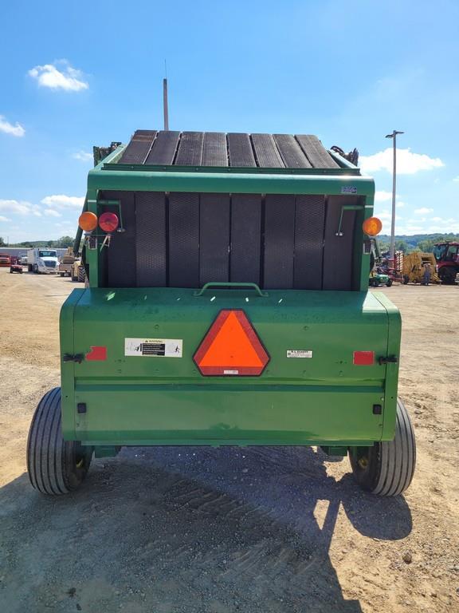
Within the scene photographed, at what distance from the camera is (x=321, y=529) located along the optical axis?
3.00m

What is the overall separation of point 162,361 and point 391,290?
72.3 ft

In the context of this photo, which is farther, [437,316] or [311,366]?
[437,316]

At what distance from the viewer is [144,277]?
301 cm

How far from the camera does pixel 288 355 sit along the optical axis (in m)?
2.66

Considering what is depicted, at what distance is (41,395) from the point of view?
5.58m

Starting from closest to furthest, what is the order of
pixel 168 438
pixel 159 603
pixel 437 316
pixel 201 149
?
pixel 159 603 → pixel 168 438 → pixel 201 149 → pixel 437 316

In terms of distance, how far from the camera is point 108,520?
301 cm

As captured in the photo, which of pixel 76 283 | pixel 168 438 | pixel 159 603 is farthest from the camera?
pixel 76 283

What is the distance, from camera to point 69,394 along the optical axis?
8.71 feet

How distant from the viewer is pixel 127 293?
2.81 m

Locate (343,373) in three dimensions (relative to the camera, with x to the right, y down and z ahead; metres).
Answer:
(0.70, 0.41, 2.68)

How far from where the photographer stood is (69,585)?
2.42 m

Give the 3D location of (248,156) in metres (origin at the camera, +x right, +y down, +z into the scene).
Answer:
(0.14, -1.13, 3.31)

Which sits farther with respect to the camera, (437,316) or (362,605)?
(437,316)

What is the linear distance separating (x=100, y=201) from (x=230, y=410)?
1555 mm

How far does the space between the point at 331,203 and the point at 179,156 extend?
1.15 meters

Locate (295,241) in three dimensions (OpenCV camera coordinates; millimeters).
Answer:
(456, -451, 3031)

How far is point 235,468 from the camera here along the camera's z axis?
3.81m

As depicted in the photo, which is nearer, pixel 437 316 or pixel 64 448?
pixel 64 448

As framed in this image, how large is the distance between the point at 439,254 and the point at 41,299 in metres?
24.9

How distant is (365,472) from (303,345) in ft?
4.87

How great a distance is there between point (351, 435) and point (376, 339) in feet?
2.07
